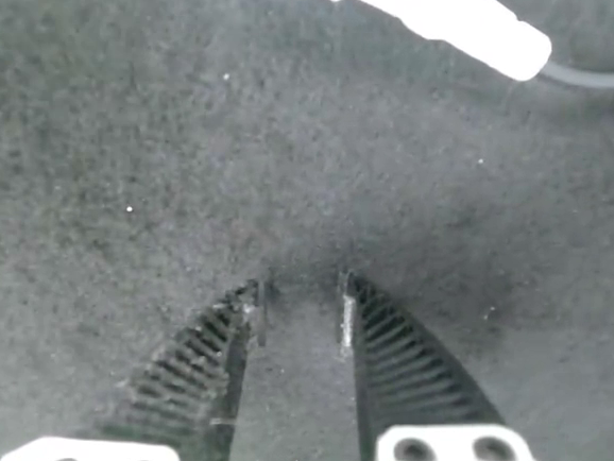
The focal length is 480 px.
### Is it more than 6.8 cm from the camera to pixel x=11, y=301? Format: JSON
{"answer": true}

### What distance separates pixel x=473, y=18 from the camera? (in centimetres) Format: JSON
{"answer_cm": 9.8}

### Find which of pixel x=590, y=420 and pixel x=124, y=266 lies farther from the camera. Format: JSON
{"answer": "pixel x=590, y=420"}

